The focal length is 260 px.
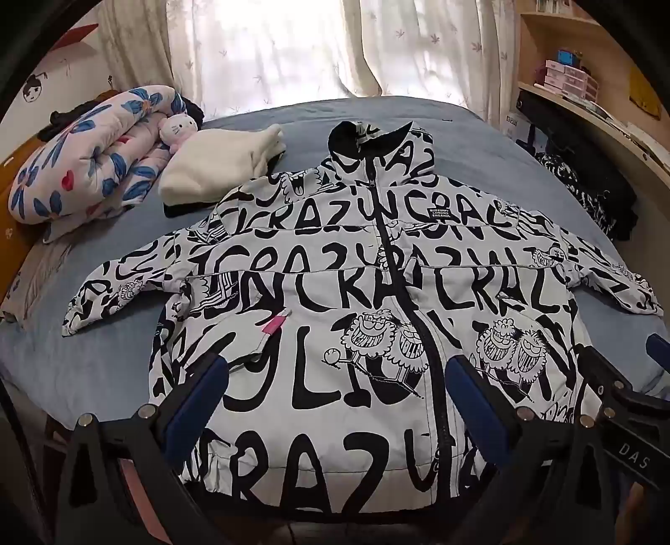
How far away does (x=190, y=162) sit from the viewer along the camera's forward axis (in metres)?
0.494

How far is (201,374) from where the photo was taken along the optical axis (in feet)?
0.282

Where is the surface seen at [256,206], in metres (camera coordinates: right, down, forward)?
(-0.156, -0.159, 0.485)

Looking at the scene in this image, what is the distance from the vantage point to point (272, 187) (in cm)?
49.2

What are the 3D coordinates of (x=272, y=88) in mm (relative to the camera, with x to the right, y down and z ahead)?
(-323, -1027, 1027)

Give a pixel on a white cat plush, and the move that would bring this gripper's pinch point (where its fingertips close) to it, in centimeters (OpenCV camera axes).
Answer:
(178, 130), offset (-58.9, -62.0, 58.2)

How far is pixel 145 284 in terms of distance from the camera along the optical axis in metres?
0.310

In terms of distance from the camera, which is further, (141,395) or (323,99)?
(323,99)

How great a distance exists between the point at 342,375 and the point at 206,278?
256 millimetres

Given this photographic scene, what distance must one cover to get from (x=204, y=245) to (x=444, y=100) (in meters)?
1.437

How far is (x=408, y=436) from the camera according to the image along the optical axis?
18.6cm

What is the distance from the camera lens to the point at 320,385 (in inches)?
9.39

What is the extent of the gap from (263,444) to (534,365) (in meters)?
0.293

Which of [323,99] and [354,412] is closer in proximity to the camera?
[354,412]

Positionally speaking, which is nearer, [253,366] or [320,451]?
[320,451]

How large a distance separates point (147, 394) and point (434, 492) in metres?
0.340

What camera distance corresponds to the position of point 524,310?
27.3cm

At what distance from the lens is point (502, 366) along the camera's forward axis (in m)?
0.235

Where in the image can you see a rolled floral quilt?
(84, 155)

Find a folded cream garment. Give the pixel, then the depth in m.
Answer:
[222,168], 0.486 m
